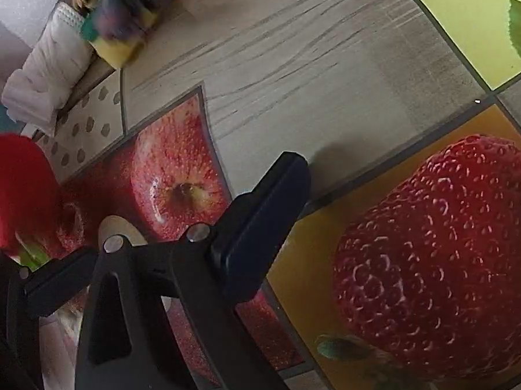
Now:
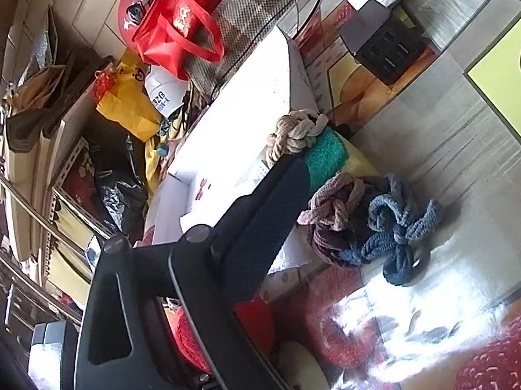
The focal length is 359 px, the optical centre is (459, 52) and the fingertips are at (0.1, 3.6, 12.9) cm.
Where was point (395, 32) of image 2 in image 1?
out of view
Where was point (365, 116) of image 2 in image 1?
out of view
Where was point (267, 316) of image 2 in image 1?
[73, 181]
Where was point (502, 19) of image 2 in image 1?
out of view
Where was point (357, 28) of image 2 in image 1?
out of view
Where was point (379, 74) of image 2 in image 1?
out of view
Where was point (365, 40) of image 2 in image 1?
out of view
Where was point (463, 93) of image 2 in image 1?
out of view
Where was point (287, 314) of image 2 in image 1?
[107, 180]
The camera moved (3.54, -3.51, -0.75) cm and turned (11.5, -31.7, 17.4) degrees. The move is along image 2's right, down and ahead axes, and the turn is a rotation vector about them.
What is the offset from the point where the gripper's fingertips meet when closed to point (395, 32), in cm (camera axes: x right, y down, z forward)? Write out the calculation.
In image 1: out of view, so can't triangulate
Depth by eye ~ 23.8 cm
Right of the camera = (x - centre x) * depth / focal length = (395 - 459) * 23.8 / 359 = -4.2 cm
Down from the camera = (y - centre y) * depth / focal length = (32 - 52) * 23.8 / 359 = -1.3 cm
Offset = (right, down, depth) - fingertips = (-4.2, -1.3, 23.8) - (0.1, 3.6, 12.9) = (-4.3, -4.9, 10.9) cm
Would closing now pinch that exact spot? no
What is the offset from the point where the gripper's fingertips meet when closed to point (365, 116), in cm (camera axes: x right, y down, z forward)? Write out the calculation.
In image 1: out of view, so can't triangulate
Depth by eye ~ 24.2 cm
Right of the camera ~ -6.6 cm
Down from the camera ~ 4.5 cm
Offset = (right, down, depth) - fingertips = (-6.6, 4.5, 24.2) - (0.1, 3.6, 12.9) = (-6.7, 0.9, 11.3) cm
Would closing now pinch that exact spot? no
